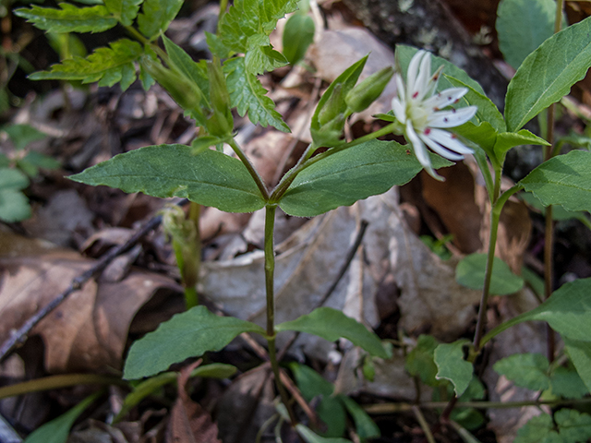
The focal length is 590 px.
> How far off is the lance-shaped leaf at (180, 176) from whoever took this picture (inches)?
6.8
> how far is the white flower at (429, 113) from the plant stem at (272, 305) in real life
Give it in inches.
3.2
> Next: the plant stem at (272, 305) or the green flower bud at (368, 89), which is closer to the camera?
green flower bud
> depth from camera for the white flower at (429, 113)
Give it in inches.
6.3
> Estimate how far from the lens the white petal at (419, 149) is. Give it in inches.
5.7
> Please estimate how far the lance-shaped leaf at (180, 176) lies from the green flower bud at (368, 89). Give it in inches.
2.3
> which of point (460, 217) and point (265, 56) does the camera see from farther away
point (460, 217)
